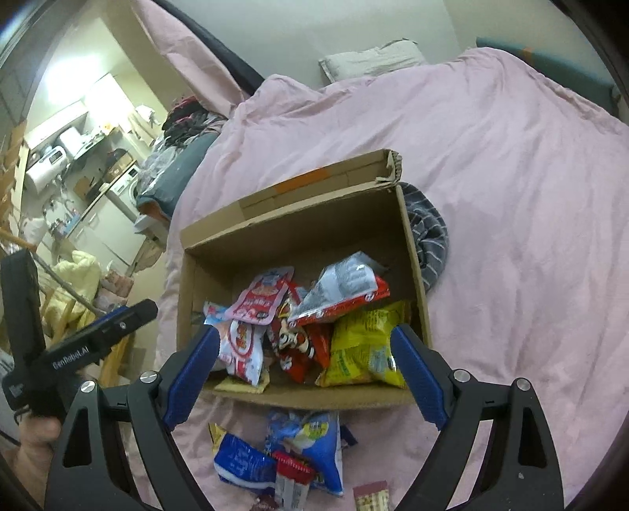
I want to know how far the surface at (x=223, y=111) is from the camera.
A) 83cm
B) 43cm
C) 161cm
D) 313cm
A)
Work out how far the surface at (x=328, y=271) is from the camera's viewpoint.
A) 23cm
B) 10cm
A)
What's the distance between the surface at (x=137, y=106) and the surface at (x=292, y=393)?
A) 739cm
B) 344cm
B)
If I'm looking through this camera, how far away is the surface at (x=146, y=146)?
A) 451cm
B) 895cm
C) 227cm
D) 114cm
C)
